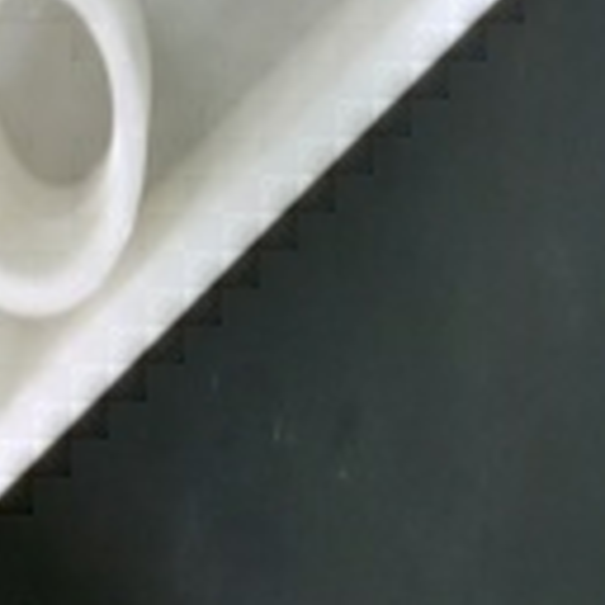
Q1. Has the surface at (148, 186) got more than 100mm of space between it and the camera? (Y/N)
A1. Y

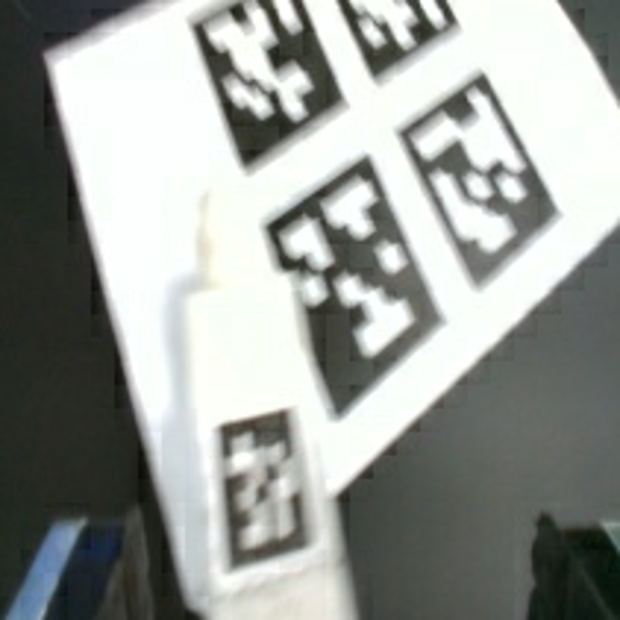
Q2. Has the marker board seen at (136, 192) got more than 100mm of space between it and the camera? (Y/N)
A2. Y

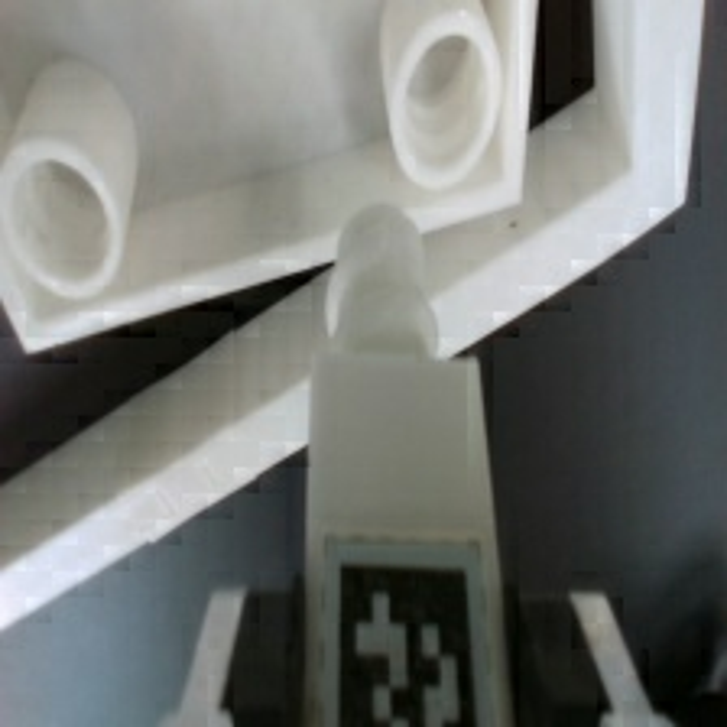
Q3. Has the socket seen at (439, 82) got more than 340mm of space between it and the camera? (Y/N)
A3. N

